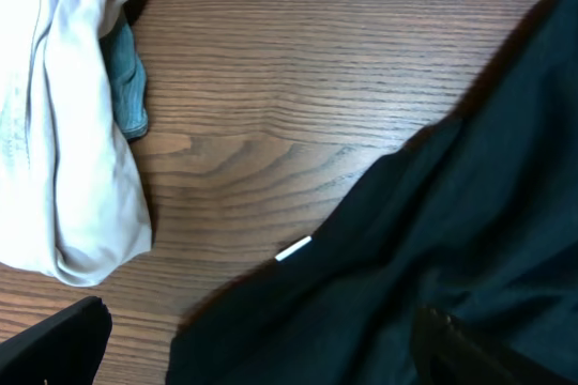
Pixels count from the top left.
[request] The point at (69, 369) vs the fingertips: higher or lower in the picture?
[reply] Lower
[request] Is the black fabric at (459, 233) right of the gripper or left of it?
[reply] Right
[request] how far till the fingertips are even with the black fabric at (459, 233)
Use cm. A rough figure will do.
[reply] 10 centimetres
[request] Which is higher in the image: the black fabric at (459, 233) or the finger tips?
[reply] The black fabric at (459, 233)
